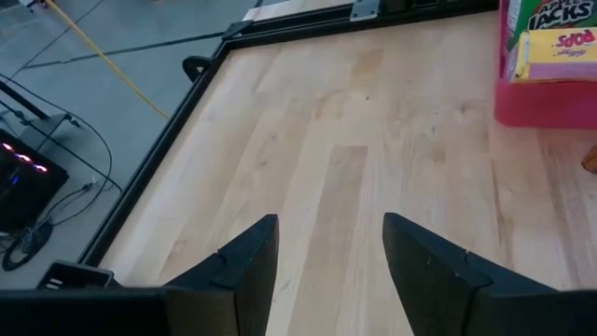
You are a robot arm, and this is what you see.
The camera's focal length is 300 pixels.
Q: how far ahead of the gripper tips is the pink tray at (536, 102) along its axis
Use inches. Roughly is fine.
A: Approx. 9 inches.
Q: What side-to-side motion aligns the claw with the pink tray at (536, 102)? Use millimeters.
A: Maybe 233 millimeters right.
